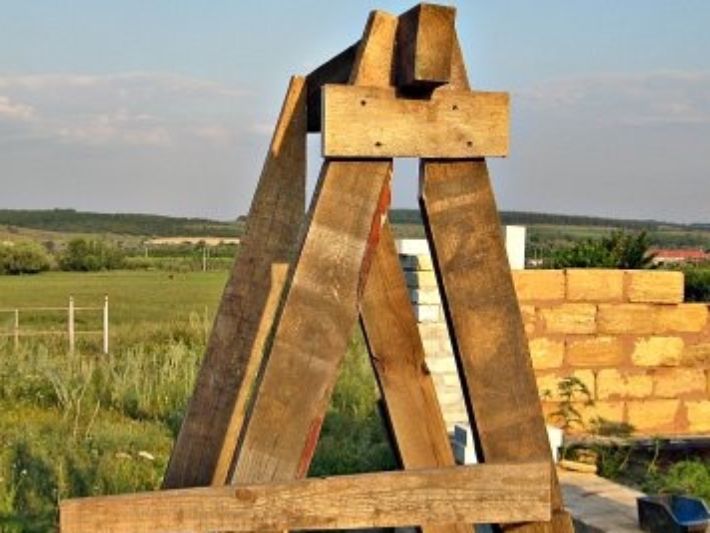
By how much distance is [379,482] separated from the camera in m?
2.90

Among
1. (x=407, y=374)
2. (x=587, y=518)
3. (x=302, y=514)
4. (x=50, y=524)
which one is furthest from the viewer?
(x=50, y=524)

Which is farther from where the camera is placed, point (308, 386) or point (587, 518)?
point (587, 518)

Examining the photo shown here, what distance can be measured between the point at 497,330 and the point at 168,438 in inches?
351

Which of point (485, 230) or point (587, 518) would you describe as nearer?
point (485, 230)

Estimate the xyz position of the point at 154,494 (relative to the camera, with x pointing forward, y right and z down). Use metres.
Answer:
(2.86, -0.46, 0.52)

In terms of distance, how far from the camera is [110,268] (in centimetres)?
6639

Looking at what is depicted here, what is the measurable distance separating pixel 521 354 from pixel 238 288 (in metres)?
0.85

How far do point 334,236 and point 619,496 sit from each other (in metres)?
4.54

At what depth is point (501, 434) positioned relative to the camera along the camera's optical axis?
10.00ft

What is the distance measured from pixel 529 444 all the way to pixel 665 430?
25.4 ft

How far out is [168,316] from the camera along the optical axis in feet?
120

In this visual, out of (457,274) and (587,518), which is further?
(587,518)

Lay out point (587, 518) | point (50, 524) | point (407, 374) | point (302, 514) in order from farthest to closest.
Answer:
point (50, 524) > point (587, 518) > point (407, 374) > point (302, 514)

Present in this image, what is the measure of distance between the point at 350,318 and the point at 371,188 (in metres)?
0.32

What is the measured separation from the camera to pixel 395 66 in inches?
120

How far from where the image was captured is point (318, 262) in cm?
294

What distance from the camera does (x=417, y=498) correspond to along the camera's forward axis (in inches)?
115

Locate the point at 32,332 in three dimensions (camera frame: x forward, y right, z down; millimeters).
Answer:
(22746, -5905, 1206)

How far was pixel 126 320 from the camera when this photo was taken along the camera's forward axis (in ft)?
112

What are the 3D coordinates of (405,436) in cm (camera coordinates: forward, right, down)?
(339, 14, 46)

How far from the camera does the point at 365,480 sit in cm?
289

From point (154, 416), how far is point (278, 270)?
1027 centimetres
